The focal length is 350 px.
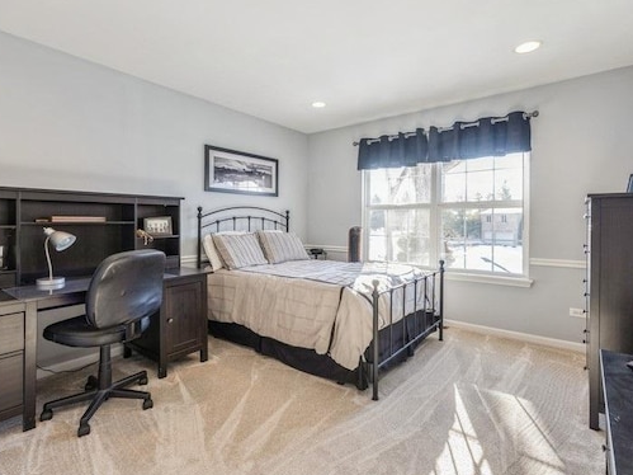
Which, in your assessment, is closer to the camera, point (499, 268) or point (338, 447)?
point (338, 447)

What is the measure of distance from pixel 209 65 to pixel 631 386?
10.6 ft

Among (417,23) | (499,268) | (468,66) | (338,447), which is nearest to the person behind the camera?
(338,447)

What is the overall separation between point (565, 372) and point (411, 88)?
277cm

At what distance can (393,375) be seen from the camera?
9.04ft

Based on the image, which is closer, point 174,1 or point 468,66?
point 174,1

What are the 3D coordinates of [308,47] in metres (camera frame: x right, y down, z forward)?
(-0.06, -1.44, 2.57)

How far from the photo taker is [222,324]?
11.2 feet

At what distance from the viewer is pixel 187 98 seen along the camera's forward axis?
3.48 metres

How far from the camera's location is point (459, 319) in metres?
3.91

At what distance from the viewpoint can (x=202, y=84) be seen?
3.23 m

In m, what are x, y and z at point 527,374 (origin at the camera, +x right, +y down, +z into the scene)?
(1.64, 1.06, 2.80)

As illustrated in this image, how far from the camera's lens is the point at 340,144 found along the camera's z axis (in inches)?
187

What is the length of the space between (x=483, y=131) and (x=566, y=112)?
680 mm

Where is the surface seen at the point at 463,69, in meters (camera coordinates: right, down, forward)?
(1.26, -1.44, 2.95)

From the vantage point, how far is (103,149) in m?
2.87

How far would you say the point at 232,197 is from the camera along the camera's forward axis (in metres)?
4.05

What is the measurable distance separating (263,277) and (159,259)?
1014mm

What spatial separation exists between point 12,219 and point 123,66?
4.90 feet

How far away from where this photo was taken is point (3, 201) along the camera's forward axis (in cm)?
233

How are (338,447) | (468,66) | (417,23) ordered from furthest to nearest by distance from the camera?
(468,66)
(417,23)
(338,447)

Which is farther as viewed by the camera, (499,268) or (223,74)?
(499,268)

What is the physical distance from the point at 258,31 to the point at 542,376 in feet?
10.9
